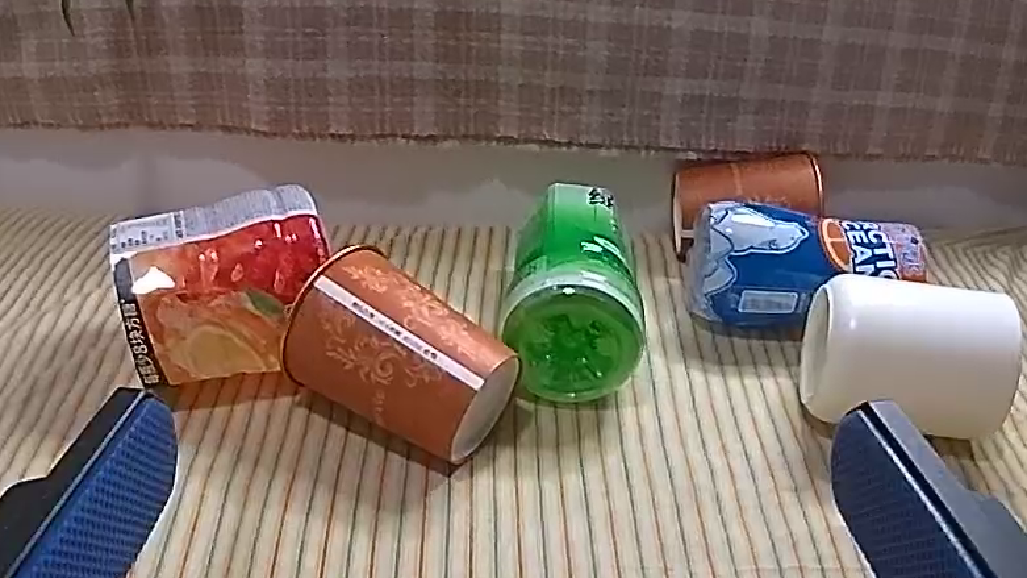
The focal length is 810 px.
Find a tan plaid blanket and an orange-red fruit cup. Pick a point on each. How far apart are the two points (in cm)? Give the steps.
Tan plaid blanket: pixel (541, 9), depth ~ 44.0 cm
Orange-red fruit cup: pixel (372, 342), depth ~ 31.3 cm
Gap across the image ~ 17.4 cm
Depth gap = 44.0 - 31.3 = 12.7 cm
Total distance = sqrt(gap across the image**2 + depth gap**2) = sqrt(17.4**2 + 12.7**2) = 21.5 cm
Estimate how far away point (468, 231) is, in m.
0.499
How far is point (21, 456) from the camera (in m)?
0.294
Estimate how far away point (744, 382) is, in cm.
38.4
